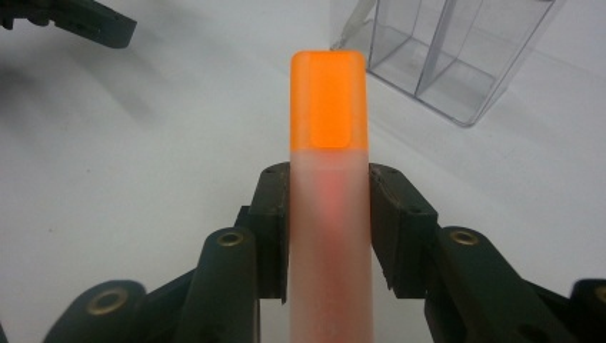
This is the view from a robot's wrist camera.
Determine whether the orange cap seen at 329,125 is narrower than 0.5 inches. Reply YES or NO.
NO

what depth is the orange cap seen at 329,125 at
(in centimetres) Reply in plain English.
The orange cap seen at 329,125 sits 9.3 centimetres from the camera.

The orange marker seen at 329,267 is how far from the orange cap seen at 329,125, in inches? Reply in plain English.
Straight-line distance, the orange cap seen at 329,125 to the orange marker seen at 329,267: 1.6 inches.

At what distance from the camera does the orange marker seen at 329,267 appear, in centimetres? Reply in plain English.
Looking through the camera, the orange marker seen at 329,267 is about 8.5 centimetres away.

